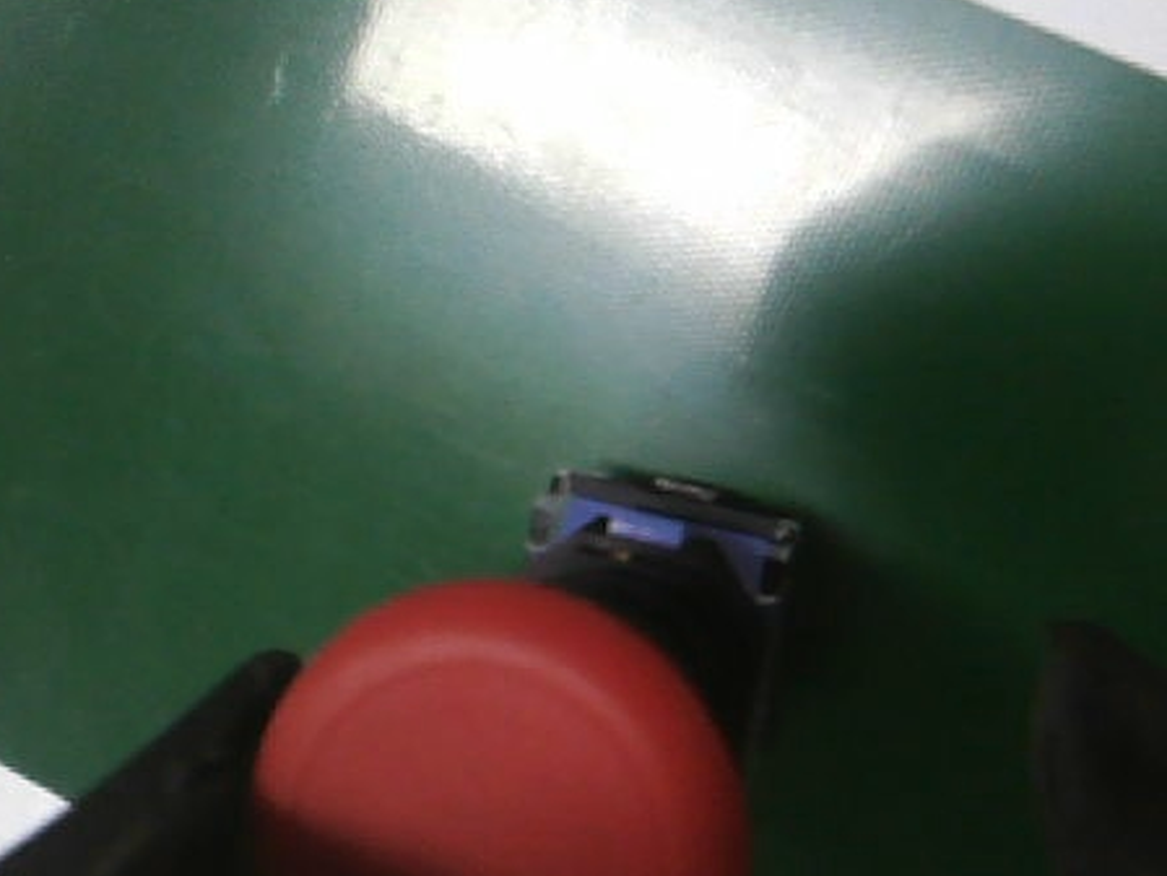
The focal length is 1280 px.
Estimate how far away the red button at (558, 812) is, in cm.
8.7
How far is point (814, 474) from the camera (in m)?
0.16
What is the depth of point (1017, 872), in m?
0.16
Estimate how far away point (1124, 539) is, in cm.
15.6
